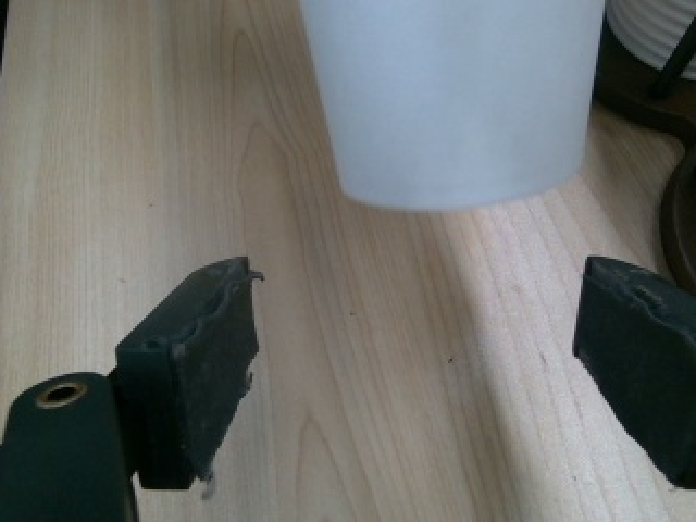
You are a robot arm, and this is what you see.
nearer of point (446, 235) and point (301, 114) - point (446, 235)
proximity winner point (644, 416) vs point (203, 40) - point (644, 416)
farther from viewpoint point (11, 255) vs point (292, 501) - point (11, 255)
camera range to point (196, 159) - 209 mm
